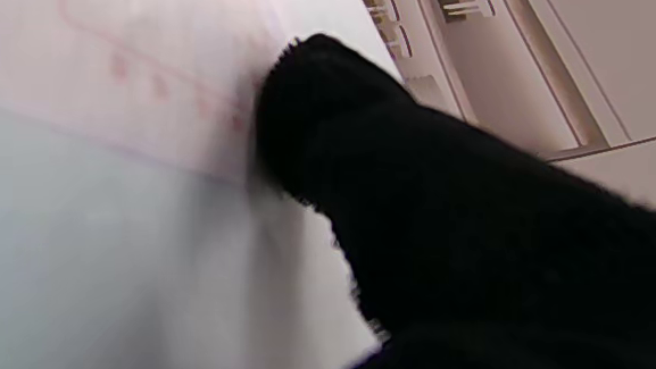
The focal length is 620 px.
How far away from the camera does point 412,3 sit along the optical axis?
2.454 feet

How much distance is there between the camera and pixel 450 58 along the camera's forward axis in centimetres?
71.4

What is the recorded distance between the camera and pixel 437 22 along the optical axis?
2.427ft

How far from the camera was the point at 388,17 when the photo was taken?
735 mm

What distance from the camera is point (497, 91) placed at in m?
0.696

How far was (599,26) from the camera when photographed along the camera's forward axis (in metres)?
0.749
